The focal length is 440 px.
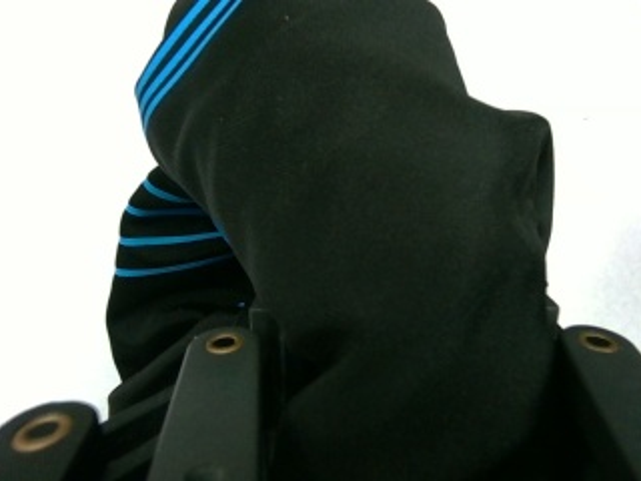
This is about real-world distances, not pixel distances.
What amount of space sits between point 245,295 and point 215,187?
0.066 metres

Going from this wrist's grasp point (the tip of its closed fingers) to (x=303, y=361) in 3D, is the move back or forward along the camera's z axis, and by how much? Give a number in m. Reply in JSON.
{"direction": "back", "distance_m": 0.040}

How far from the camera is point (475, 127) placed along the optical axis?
0.230 feet

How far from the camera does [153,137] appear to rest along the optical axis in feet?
0.320

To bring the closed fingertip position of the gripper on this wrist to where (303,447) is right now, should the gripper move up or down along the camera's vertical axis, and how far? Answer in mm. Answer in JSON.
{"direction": "down", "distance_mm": 24}

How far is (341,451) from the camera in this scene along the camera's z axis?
0.064 meters

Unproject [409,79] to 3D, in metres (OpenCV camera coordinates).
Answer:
(0.015, -0.027, 0.071)

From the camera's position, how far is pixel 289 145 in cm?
7.4

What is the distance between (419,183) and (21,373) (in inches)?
7.08

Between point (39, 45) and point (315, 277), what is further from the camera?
point (39, 45)

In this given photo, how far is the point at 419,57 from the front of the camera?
75 mm

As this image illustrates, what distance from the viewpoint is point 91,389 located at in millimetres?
174

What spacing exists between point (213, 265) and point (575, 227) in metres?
0.196

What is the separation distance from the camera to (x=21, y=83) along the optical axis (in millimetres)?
235

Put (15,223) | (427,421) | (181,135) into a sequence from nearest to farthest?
(427,421) → (181,135) → (15,223)

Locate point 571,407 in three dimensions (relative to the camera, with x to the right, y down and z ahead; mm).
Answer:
(38, 25, 63)

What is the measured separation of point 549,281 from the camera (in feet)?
0.698

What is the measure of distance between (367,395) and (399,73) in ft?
0.169

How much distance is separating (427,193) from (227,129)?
0.039 m

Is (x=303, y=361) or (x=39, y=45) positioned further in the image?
(x=39, y=45)

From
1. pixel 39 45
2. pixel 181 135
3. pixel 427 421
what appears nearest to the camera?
pixel 427 421

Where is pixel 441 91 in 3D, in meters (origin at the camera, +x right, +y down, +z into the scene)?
(0.020, -0.025, 0.071)

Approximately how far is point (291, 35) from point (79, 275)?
0.162 metres

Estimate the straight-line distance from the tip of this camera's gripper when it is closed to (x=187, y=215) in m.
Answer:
0.060

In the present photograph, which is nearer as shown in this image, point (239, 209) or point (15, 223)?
point (239, 209)

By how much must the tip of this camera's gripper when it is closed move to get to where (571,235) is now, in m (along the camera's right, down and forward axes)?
(0.119, -0.010, 0.113)

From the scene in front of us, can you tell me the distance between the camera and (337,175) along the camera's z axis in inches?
2.74
